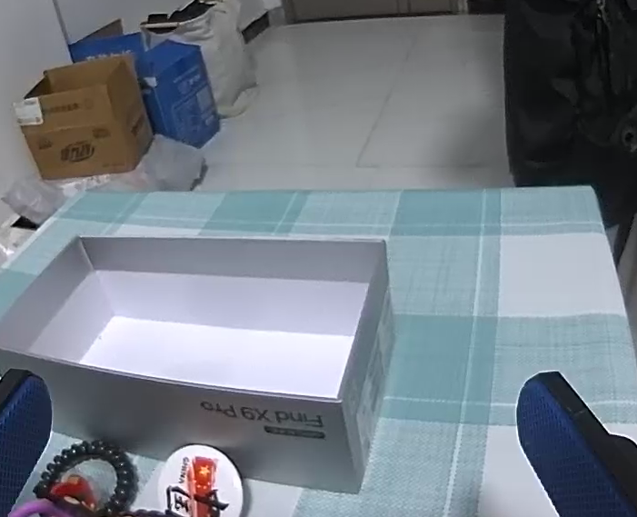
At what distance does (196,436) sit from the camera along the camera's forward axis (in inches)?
8.75

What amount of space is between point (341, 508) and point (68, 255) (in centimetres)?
20.3

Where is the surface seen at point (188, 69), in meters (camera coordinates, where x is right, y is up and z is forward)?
(-0.351, 0.510, 1.432)

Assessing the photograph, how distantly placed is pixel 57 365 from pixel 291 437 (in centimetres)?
10.5

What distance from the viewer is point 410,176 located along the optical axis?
1.260 metres

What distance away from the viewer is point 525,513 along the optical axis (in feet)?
0.648

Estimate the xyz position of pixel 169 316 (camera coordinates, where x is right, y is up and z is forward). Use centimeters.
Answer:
(-8.9, -3.6, 32.7)

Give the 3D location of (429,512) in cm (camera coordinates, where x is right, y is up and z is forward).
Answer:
(4.5, -10.3, 20.8)

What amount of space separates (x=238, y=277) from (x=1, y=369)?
13.3 centimetres

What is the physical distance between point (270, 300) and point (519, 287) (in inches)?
5.51

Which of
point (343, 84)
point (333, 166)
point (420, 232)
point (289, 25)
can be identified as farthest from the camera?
point (289, 25)

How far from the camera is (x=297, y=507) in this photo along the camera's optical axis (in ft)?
0.722

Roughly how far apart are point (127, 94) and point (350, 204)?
3.154ft

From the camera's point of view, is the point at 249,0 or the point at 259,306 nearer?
the point at 259,306

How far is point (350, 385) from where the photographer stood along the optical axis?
0.198 m

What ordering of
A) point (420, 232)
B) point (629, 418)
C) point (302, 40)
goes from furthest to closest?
point (302, 40) > point (420, 232) > point (629, 418)

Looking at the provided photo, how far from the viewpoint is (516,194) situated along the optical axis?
1.250 feet

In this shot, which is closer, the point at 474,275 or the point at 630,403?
the point at 630,403

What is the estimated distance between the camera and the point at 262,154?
4.833ft

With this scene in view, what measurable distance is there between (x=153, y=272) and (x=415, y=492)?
0.611 feet

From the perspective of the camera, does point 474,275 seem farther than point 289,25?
No

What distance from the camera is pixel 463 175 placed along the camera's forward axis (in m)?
1.231

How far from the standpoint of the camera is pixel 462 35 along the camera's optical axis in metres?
2.054
